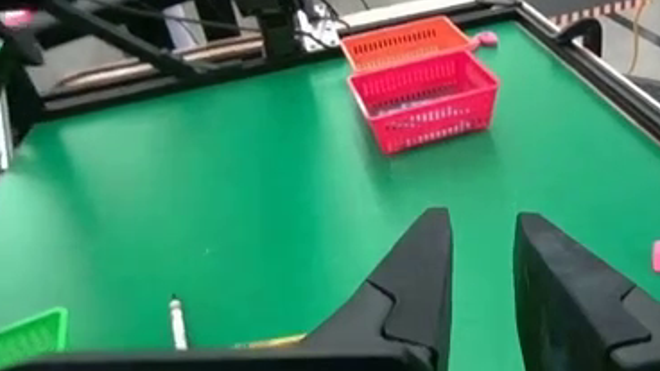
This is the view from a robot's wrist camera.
From this vantage point, how far off is point column 151, row 190? Reply in plain English.
Answer: Somewhere near 0.668 m.
From where this photo was taken, how far away is point column 646, row 65? Reply in plain English.
Answer: That's 2.196 m.
camera to point column 653, row 31 distance pls
Reply in plain English.
Answer: The depth is 2.409 m.
Does point column 470, row 257 lie beyond 0.3 m of the camera? True or false?
Answer: true
Tell me the distance from the viewpoint to point column 605, row 142. Reply in plain English.
Answer: Around 0.570 m.
Straight-line distance, point column 653, row 31 to point column 151, row 190? Reply in plain English.
Answer: approx 2.506 m
